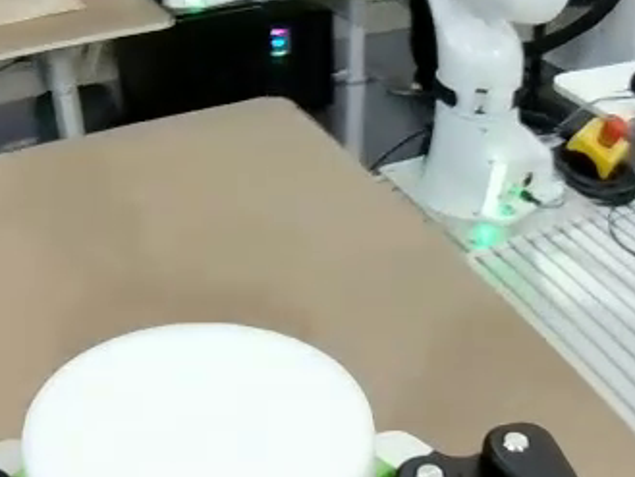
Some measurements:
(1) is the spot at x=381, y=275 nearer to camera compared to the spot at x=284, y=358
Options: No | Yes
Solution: No
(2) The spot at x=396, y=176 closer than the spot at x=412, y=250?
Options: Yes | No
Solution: No
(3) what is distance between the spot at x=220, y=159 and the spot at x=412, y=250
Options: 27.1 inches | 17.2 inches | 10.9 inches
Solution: 10.9 inches
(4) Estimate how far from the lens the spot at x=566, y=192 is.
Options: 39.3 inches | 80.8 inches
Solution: 39.3 inches
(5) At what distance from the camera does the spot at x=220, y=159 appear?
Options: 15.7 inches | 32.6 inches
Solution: 32.6 inches
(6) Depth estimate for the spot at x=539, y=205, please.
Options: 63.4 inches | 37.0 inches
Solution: 37.0 inches
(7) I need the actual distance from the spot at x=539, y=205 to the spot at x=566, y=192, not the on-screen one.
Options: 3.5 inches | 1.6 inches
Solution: 3.5 inches
